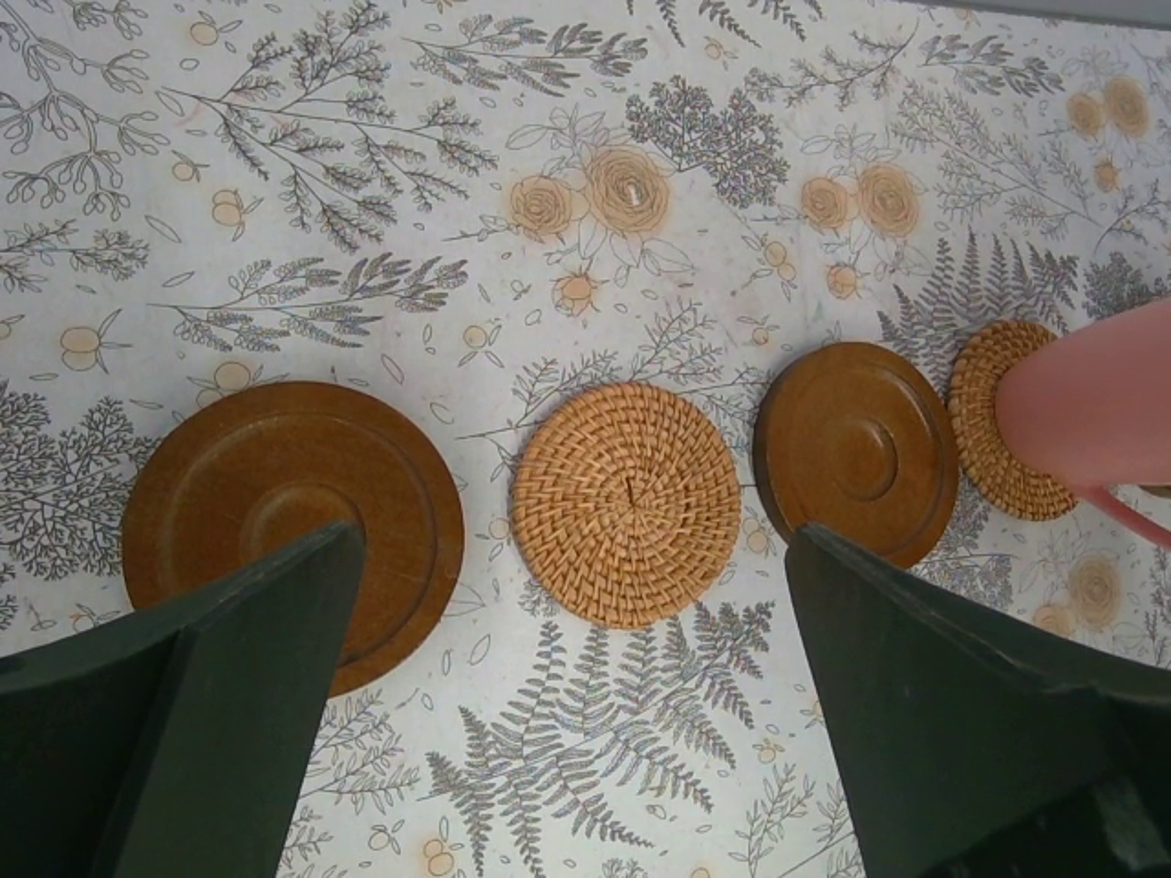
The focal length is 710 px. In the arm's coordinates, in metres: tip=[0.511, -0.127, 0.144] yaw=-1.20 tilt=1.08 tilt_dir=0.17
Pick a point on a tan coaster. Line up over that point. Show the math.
Tan coaster: pixel (628, 489)
Spot straight below the gripper: (462, 551)
Gap right in the picture ≈ 0.067 m
Gap up in the picture ≈ 0.026 m
Picture right, in the arm's axes = (cos(yaw), sin(yaw)) = (cos(-1.20), sin(-1.20)) = (0.362, -0.932)
Picture up, in the arm's axes = (-sin(yaw), cos(yaw)) = (0.932, 0.362)
Move = gap right · picture right + gap up · picture up = 0.067 · (0.362, -0.932) + 0.026 · (0.932, 0.362) = (0.048, -0.053) m
Goal = tip + move = (0.511, -0.127) + (0.048, -0.053) = (0.559, -0.180) m
Length of the move = √(0.048² + (-0.053)²) = 0.072 m
Already lined up (within 0.02 m)? 0.072 ≥ 0.02, so no
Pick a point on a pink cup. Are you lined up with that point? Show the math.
Pink cup: pixel (1084, 406)
Spot straight below the gripper: (462, 551)
Gap right in the picture ≈ 0.261 m
Gap up in the picture ≈ 0.065 m
Picture right, in the arm's axes = (cos(yaw), sin(yaw)) = (cos(-1.20), sin(-1.20)) = (0.362, -0.932)
Picture up, in the arm's axes = (-sin(yaw), cos(yaw)) = (0.932, 0.362)
Move = gap right · picture right + gap up · picture up = 0.261 · (0.362, -0.932) + 0.065 · (0.932, 0.362) = (0.155, -0.220) m
Goal = tip + move = (0.511, -0.127) + (0.155, -0.220) = (0.666, -0.347) m
Length of the move = √(0.155² + (-0.220)²) = 0.269 m
Lined up (within 0.02 m)? 0.269 ≥ 0.02, so no
